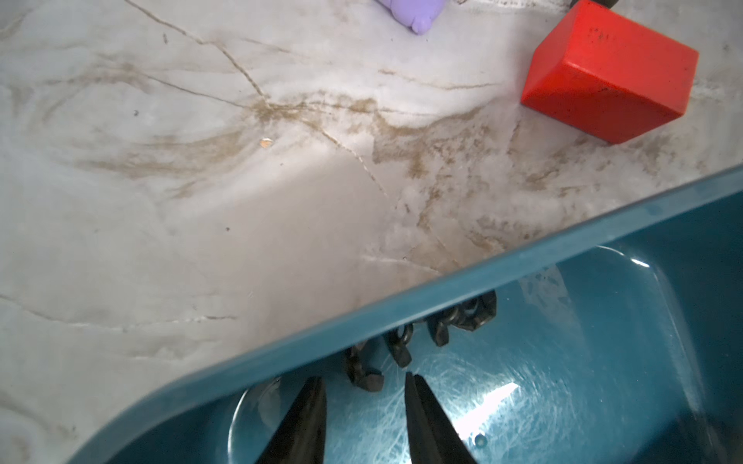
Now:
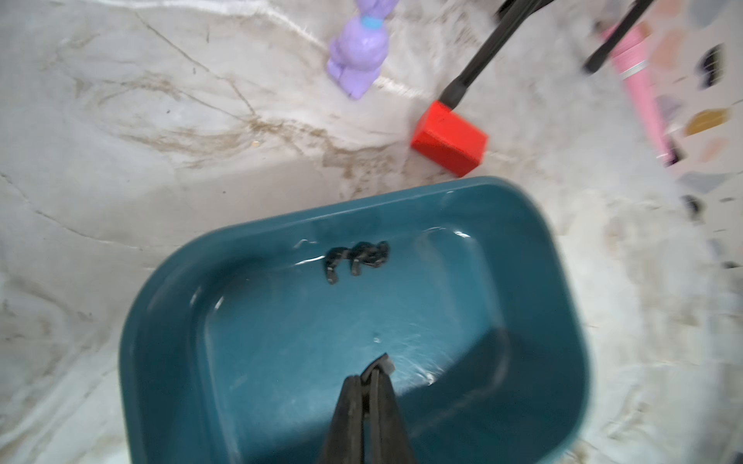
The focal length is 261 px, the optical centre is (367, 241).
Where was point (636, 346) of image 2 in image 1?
out of view
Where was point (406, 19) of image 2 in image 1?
out of view
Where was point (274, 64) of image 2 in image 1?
[282, 0]
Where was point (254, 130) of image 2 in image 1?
[262, 120]
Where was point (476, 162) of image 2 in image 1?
[673, 114]
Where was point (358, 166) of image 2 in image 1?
[433, 152]
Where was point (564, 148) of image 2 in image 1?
out of view
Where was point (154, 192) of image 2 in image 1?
[131, 243]
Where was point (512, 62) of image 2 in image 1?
out of view
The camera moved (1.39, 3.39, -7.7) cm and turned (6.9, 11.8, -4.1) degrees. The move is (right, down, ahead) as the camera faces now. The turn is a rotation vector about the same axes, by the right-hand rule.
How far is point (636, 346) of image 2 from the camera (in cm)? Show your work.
In image 1: out of view, so can't triangulate
Estimated depth ~ 27.0 cm
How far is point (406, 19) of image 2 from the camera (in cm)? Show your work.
In image 1: out of view, so can't triangulate
Estimated depth ~ 24.6 cm
